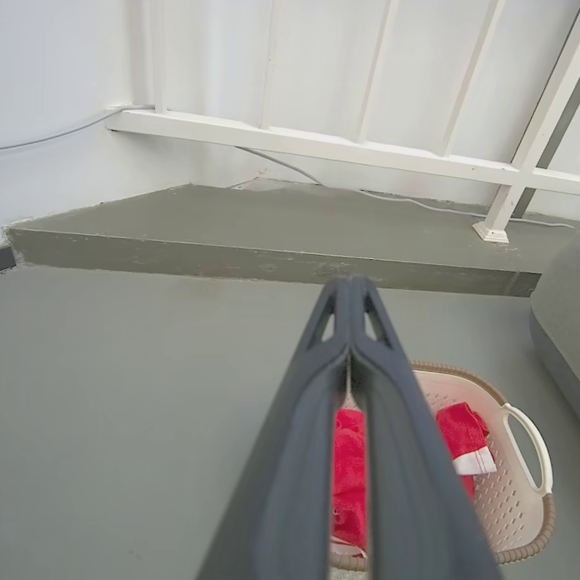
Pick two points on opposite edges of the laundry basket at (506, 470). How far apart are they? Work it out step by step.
Real size ≈ 20.8 cm
Edge pixels: (462, 370), (541, 549)
Apparent size = sqrt((541 - 462)^2 + (549 - 370)^2) = 196 px
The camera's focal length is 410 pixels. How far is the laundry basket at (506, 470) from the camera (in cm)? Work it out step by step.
Depth = focal length * real size / apparent size = 410 * 20.8 / 196 = 43.5 cm
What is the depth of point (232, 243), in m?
0.77
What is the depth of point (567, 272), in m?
0.66
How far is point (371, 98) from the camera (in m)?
0.76
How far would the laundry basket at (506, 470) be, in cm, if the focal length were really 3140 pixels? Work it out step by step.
Depth = focal length * real size / apparent size = 3140 * 20.8 / 196 = 333.2 cm
